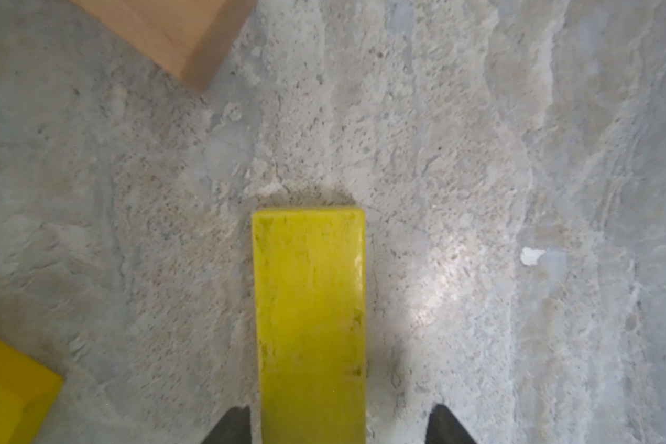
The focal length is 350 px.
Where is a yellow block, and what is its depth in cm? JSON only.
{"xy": [306, 243], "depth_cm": 8.8}
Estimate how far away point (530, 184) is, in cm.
10.3
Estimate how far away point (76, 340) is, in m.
0.101
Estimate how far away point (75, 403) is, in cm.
10.4
